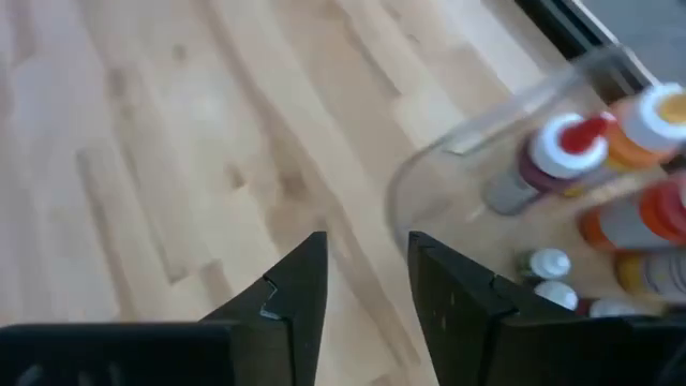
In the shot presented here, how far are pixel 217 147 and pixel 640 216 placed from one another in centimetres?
29.5

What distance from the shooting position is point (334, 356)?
24.2cm

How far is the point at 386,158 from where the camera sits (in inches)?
10.80

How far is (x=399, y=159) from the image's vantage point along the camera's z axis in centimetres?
27.3

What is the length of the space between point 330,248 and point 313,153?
0.078m

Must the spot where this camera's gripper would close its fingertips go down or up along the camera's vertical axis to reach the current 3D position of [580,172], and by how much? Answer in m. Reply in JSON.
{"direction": "up", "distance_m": 0.028}

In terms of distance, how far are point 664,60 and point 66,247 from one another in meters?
0.499

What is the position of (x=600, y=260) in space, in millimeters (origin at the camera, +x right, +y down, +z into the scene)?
(179, 46, 236)

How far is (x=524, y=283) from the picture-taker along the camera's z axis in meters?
0.237

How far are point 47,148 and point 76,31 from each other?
129 millimetres

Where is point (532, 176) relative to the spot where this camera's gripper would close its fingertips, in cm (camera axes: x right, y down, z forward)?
(9.0, -2.7, 7.3)

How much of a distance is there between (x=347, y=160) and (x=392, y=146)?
1.47 inches

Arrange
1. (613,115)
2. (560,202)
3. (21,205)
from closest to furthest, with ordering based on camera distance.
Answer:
(613,115) → (560,202) → (21,205)

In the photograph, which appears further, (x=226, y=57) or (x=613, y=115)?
(x=226, y=57)

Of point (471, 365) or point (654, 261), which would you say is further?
point (654, 261)

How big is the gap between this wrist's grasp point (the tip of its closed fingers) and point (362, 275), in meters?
0.151

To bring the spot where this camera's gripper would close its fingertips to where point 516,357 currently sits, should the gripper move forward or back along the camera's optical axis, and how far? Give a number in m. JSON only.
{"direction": "back", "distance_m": 0.053}

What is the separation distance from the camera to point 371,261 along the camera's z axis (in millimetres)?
256

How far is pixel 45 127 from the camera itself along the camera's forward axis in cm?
32.7

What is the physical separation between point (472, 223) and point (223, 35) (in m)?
0.278

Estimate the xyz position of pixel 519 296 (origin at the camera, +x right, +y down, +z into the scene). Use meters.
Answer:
(0.035, 0.020, 0.067)

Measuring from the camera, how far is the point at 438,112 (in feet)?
0.914

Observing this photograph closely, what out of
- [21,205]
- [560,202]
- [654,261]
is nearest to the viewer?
[654,261]

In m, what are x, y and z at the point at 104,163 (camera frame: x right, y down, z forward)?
(-0.211, -0.026, 0.308)

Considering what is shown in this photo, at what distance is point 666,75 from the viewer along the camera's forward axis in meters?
0.256

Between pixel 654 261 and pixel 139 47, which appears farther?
pixel 139 47

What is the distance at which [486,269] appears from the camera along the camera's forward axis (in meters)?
0.080
